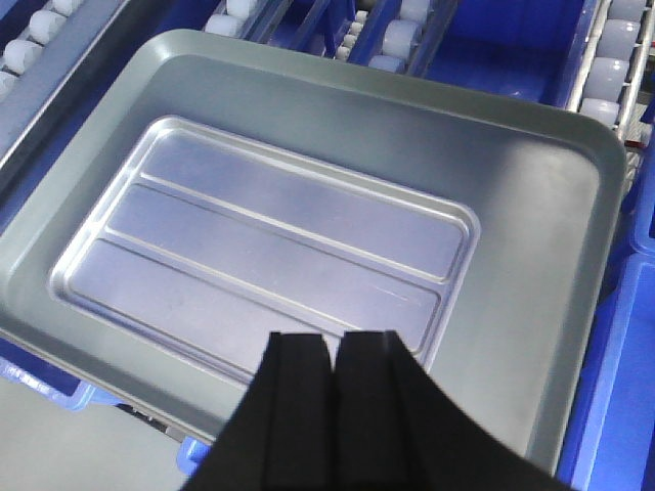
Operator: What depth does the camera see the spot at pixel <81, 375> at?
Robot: 0.294 m.
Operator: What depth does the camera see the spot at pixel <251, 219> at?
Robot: 0.324 m.
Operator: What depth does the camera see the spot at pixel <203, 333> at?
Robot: 0.294 m.
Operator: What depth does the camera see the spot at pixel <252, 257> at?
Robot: 0.312 m.
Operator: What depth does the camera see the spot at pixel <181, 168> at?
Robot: 0.347 m.
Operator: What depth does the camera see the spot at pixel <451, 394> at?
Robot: 0.264 m.
